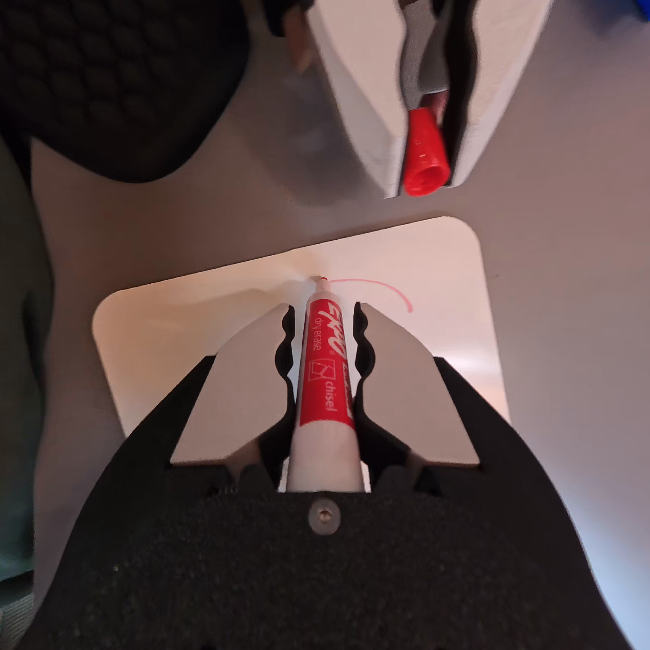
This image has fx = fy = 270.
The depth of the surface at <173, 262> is 16.0 centimetres.
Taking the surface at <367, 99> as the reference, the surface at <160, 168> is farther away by 6.6 centimetres.
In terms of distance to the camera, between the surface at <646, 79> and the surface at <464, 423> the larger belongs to the surface at <646, 79>.
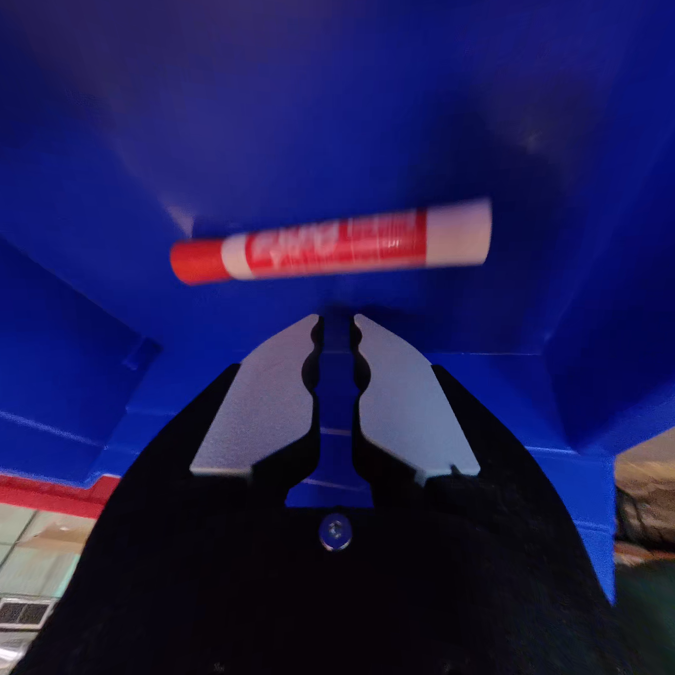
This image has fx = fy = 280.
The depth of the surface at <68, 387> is 17.1 centimetres.
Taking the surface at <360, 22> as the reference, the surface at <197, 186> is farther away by 4.0 centimetres.
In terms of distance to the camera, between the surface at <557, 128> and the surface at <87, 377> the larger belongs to the surface at <87, 377>.
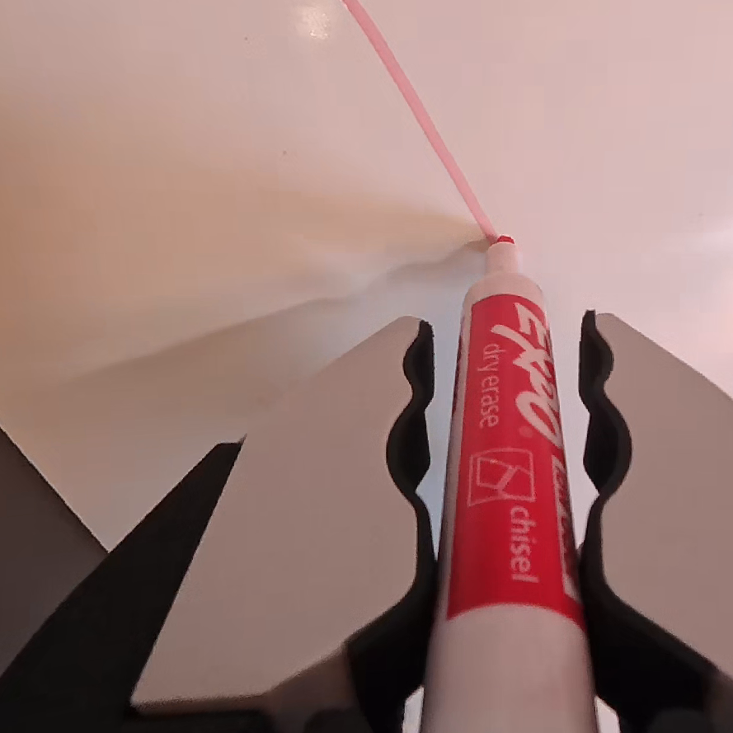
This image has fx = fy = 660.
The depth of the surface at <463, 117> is 15.1 centimetres.
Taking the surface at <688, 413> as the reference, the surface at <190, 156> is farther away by 7.0 centimetres.
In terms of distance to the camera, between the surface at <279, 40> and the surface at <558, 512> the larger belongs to the surface at <279, 40>.
